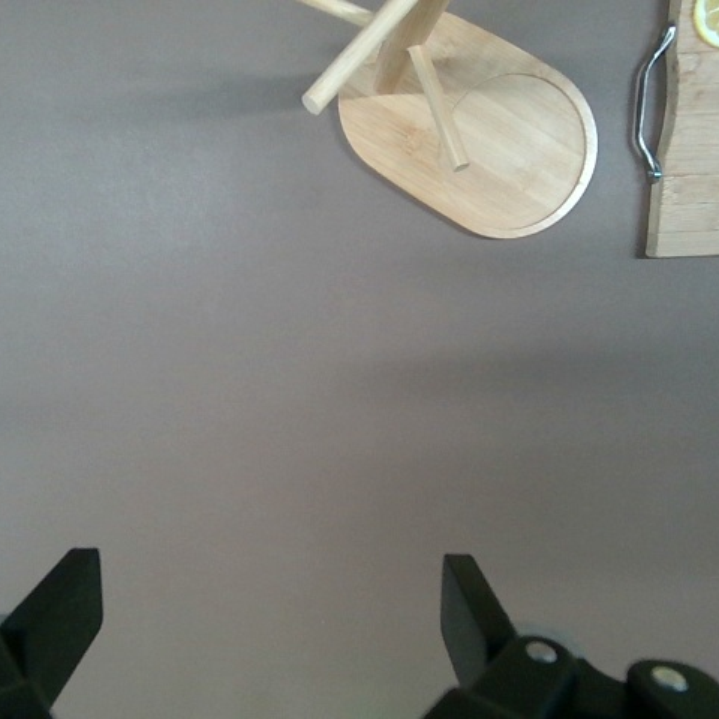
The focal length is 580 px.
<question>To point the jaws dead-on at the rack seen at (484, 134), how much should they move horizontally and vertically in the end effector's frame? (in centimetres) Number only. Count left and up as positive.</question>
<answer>[-15.3, 22.3]</answer>
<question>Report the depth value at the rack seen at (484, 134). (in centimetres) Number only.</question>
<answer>46.9</answer>
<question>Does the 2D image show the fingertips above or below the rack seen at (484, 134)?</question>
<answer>below</answer>
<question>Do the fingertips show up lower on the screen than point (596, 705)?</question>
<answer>no</answer>
